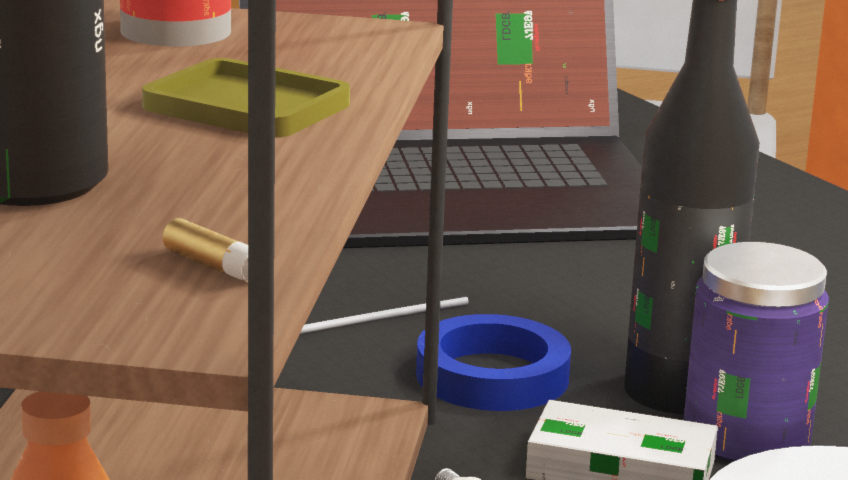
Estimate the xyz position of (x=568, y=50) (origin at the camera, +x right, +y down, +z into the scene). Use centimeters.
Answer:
(13.8, -18.0, 182.0)

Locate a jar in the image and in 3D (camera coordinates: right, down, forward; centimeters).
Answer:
(757,347), at (21.0, 6.8, 120.2)

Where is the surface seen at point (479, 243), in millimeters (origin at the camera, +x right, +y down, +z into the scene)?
(46, 3, 1582)

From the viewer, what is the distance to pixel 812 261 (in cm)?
123.2

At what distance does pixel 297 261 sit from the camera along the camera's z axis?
0.814m

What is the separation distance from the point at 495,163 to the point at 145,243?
0.929 m

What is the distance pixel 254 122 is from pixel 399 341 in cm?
74.3

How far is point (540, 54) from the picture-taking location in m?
1.816

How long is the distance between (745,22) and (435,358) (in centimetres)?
164.4

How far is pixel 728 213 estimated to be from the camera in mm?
1254

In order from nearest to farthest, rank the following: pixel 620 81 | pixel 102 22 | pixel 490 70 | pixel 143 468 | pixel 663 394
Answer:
1. pixel 102 22
2. pixel 143 468
3. pixel 663 394
4. pixel 490 70
5. pixel 620 81

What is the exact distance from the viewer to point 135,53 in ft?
3.594

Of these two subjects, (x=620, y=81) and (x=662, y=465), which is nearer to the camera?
(x=662, y=465)

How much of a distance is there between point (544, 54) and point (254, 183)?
1.166m

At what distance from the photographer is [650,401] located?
4.298ft

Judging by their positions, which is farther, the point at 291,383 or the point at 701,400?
the point at 291,383

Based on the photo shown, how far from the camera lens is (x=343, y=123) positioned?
0.990 m

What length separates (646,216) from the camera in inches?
50.21
